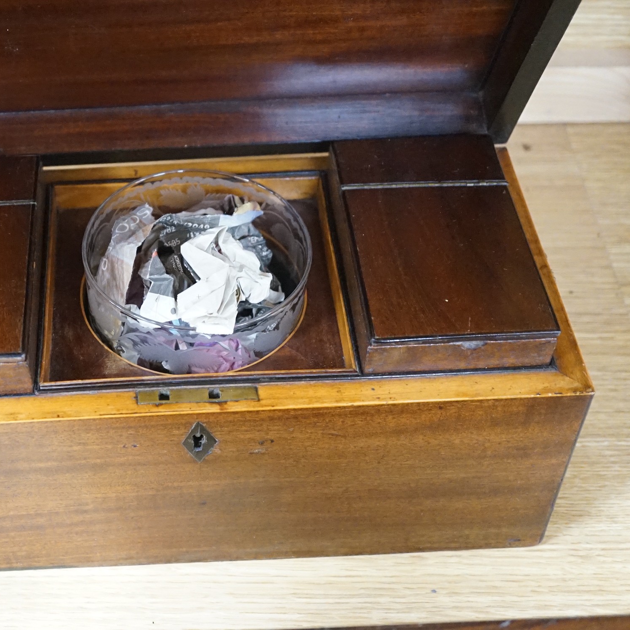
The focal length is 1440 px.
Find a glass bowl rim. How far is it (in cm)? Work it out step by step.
Position in the image: (191, 329)
Edge pixels: (82, 243), (310, 259)
Apparent size = √((310 - 82)² + (259 - 243)²) = 229 px
True size ≈ 10.0 cm
Distance = focal length · true size / apparent size = 1440 · 10.0 / 229 = 62.9 cm
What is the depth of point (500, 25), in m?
0.652
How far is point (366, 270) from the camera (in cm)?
62.6
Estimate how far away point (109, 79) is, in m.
0.673
